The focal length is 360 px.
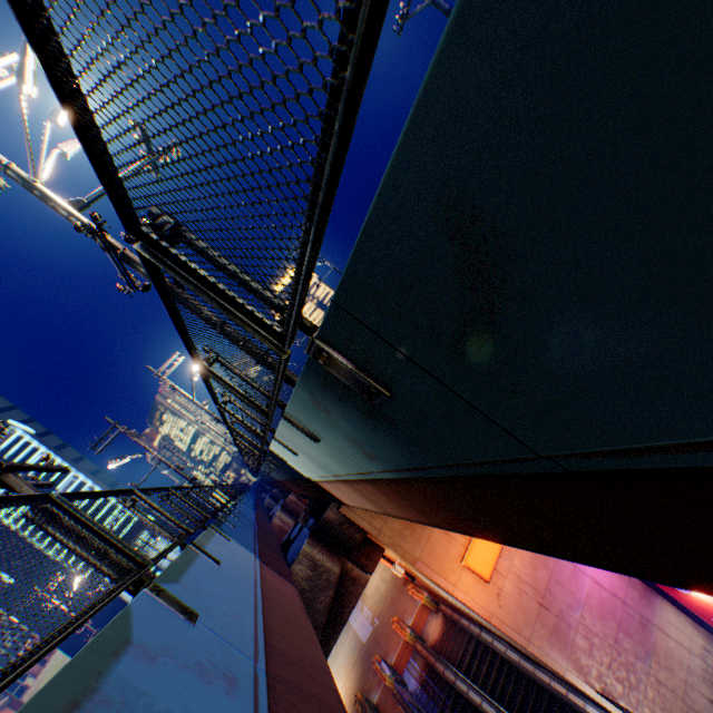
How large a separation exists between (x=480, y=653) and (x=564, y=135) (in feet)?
65.7

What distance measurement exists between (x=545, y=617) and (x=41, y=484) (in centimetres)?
1459

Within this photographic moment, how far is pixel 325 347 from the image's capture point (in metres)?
2.11

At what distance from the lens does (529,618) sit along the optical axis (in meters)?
11.8

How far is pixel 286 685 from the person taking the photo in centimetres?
348

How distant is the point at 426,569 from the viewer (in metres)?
11.4

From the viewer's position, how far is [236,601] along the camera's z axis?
181 inches

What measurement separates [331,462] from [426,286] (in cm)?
453

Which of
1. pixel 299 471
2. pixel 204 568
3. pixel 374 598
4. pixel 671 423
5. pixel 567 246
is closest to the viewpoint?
pixel 567 246

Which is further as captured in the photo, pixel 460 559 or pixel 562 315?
pixel 460 559

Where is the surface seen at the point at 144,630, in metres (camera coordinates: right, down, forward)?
(-1.58, 2.04, 2.66)

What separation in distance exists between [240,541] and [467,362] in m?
9.01

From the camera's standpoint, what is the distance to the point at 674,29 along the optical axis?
1.74 feet

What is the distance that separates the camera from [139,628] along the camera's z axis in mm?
2635

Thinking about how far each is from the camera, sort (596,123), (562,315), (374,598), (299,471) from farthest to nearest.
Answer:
1. (374,598)
2. (299,471)
3. (562,315)
4. (596,123)

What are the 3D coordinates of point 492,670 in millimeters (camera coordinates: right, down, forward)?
(5560, 12776, 14523)

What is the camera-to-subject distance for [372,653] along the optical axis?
2077cm

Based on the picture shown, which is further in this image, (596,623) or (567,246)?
(596,623)

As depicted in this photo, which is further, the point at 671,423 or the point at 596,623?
the point at 596,623

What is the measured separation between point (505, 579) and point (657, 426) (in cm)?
1365

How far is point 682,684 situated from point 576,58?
65.7ft

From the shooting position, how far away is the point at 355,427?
10.3ft

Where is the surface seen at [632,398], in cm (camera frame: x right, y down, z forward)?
(86, 13, 112)
